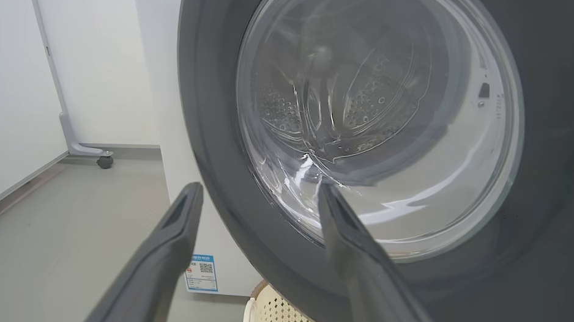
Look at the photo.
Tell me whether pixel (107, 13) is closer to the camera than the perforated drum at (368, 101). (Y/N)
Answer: N
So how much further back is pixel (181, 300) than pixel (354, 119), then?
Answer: About 5.8 inches
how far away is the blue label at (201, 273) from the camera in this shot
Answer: About 23.5 inches
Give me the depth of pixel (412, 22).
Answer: About 15.8 inches
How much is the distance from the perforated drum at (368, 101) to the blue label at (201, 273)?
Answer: About 17.7 inches
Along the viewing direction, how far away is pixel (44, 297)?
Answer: About 24.7 inches
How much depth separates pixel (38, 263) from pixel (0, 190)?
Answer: About 5.5 inches
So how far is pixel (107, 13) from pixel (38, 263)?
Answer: About 31.1 inches
